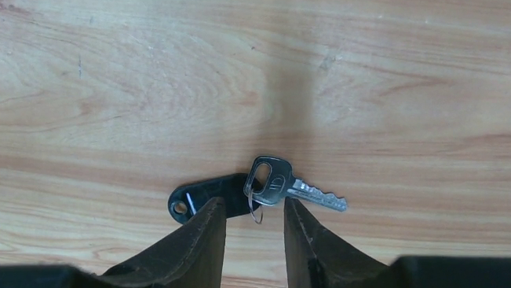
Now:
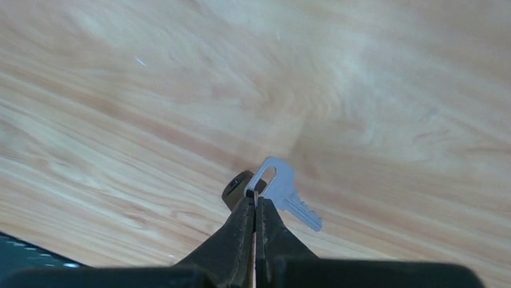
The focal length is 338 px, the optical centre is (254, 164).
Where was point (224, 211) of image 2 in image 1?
[147, 236]
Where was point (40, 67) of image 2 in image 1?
out of view
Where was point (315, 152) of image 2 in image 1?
[217, 144]
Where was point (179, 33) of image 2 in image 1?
[22, 53]
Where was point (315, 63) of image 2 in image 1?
[178, 44]
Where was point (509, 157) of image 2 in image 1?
[429, 89]
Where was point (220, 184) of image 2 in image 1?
[131, 208]
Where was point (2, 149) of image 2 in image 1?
out of view
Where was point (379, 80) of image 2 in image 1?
[255, 43]
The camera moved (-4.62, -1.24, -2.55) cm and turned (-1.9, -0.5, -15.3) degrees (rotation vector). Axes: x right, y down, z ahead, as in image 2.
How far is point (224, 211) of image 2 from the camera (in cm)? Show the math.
Match in image 1: (147, 236)
Lens distortion: small
Corrected for the turn = (147, 236) rotated by (1.9, 0.5, 15.3) degrees = (137, 194)
Disparity in x = 137 - 224 = -87 px
Pixels from centre = 137 - 254 = -117 px
Depth = (focal length × move right - pixels from centre × move ahead) / disparity = (338 × (-4.62) - (-117) × (-2.55)) / (-87) = (-1561.56 - 298.35) / (-87) = -1859.91 / (-87) = 21.4 cm
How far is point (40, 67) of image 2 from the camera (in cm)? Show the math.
Match in image 1: out of view, so can't triangulate
Depth ≈ 19.3 cm
